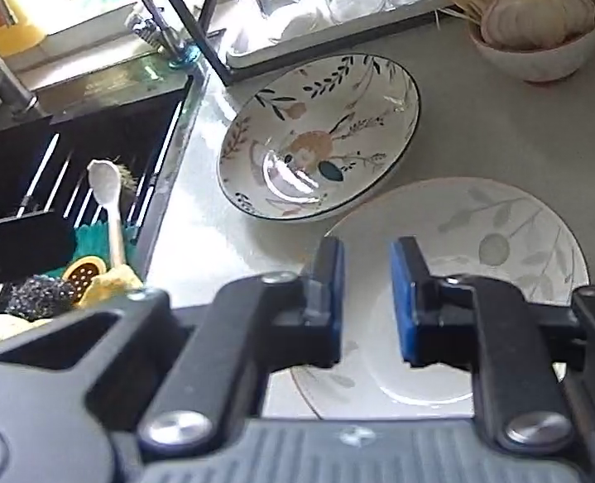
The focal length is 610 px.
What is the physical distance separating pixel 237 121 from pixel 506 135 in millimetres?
248

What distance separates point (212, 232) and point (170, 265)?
0.048 m

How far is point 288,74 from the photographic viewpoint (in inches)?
22.63

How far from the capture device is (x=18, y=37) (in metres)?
0.850

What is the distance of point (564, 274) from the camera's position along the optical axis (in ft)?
1.128

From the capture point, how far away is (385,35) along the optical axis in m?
0.593

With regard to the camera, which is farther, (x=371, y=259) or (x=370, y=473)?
(x=371, y=259)

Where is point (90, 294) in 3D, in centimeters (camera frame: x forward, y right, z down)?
(55.4, -19.3, 5.5)

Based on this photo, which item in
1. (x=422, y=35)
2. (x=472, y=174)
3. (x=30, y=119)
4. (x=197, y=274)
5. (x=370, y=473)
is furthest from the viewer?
(x=30, y=119)

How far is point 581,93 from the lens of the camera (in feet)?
1.481

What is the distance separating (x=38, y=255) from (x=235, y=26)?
559mm

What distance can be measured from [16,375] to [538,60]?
1.415 ft

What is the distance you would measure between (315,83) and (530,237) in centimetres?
28.5

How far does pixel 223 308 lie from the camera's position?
9.1 cm

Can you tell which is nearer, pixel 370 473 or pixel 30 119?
pixel 370 473

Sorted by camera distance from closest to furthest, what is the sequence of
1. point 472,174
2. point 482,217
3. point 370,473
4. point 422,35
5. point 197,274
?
point 370,473 < point 482,217 < point 472,174 < point 197,274 < point 422,35

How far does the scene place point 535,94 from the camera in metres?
0.471

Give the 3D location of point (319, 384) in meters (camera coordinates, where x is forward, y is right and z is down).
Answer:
(0.379, 0.012, 0.091)

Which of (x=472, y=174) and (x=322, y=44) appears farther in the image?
(x=322, y=44)

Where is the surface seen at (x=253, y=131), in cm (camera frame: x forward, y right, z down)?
(57.0, -4.2, -10.2)

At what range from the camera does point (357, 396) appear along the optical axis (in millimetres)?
375

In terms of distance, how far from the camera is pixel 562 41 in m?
0.406
